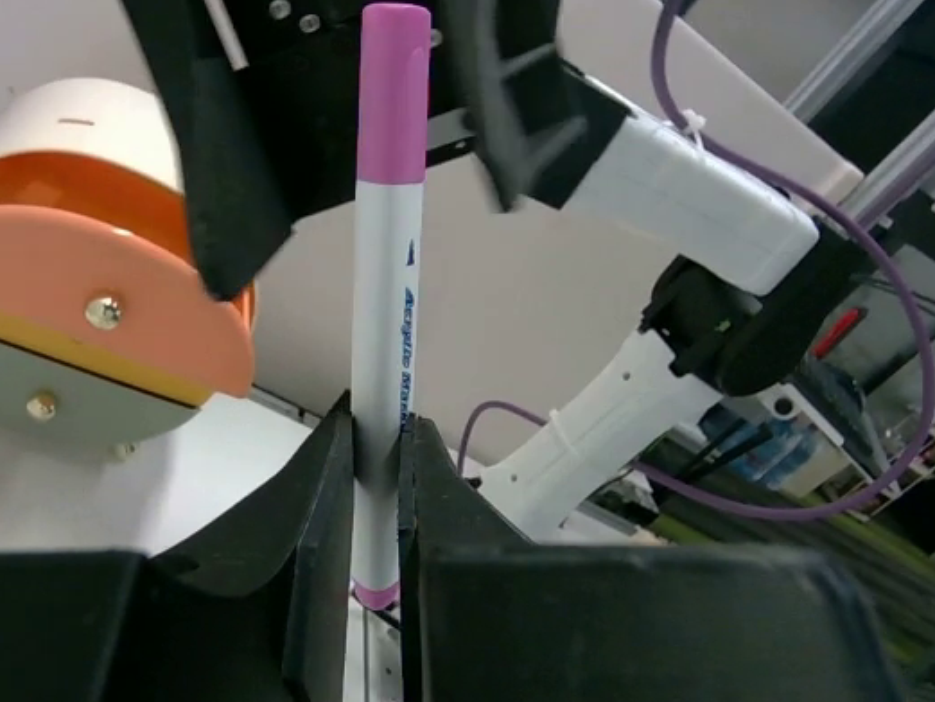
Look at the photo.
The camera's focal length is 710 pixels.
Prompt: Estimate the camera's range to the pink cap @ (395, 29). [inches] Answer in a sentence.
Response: The camera sees the pink cap @ (395, 29) at a depth of 4.7 inches.

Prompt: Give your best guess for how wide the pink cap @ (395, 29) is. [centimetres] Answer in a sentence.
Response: The breadth of the pink cap @ (395, 29) is about 1.2 centimetres.

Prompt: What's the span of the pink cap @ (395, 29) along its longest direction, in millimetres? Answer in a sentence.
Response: Along its longest axis, the pink cap @ (395, 29) measures 30 millimetres.

